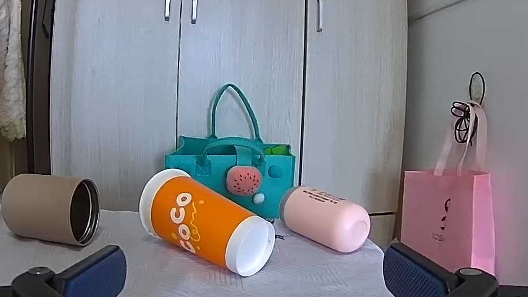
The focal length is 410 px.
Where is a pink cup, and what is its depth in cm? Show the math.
Position in the image: (327, 219)
Edge pixels: (315, 241), (334, 195)
Apparent span = √((334 - 315)² + (241 - 195)²) = 50 px
Real span ≈ 5.9 cm
Depth = focal length · real span / apparent span = 410 · 5.9 / 50 = 48.4 cm
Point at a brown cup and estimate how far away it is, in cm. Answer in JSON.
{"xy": [50, 209], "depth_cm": 38.3}
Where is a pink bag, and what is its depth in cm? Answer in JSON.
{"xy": [452, 213], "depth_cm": 84.0}
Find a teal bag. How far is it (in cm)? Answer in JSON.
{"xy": [237, 167], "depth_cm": 87.5}
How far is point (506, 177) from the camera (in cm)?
75.4
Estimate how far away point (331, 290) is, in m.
0.354
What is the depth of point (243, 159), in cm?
89.3
